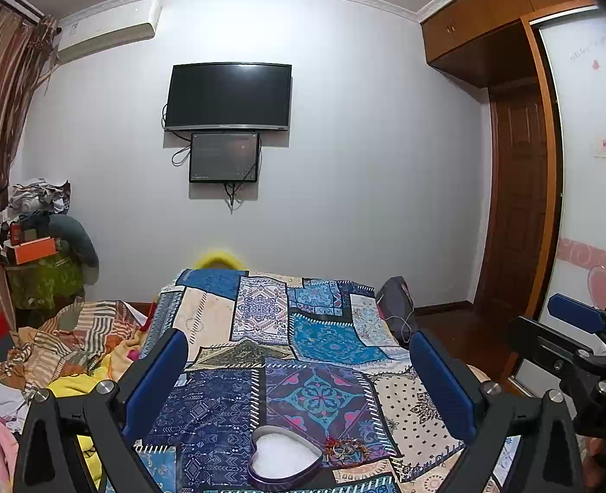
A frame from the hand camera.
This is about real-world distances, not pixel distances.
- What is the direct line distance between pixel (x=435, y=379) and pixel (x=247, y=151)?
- It comes to 1.50 m.
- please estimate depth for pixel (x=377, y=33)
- Roughly 1.44 m from the viewpoint.
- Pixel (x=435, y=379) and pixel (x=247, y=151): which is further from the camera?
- Pixel (x=247, y=151).
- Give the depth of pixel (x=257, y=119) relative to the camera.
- Close to 1.39 m.
